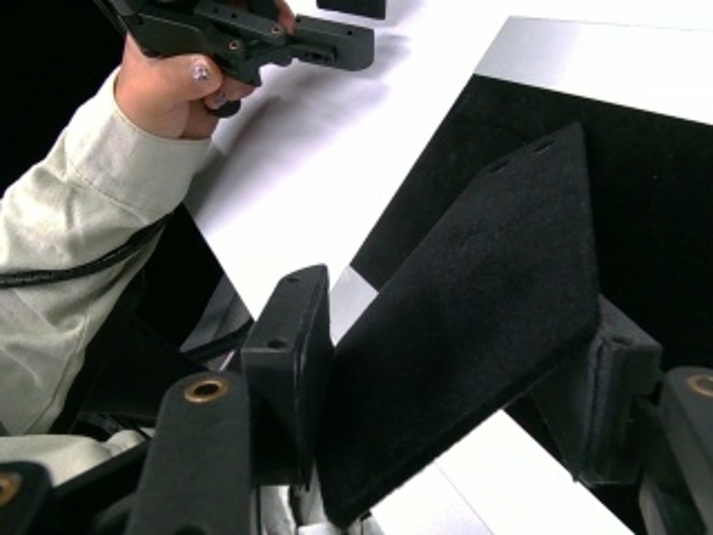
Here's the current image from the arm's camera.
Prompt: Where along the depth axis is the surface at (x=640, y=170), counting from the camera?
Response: 14.3 cm

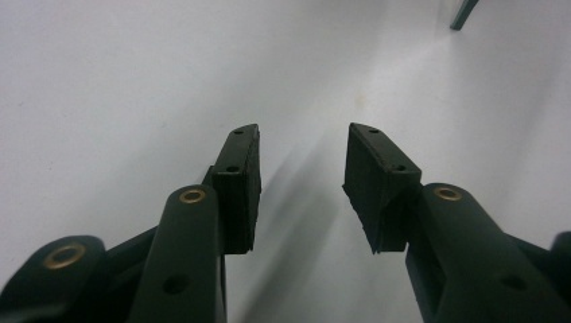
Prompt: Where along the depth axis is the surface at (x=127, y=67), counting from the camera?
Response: 13.8 cm

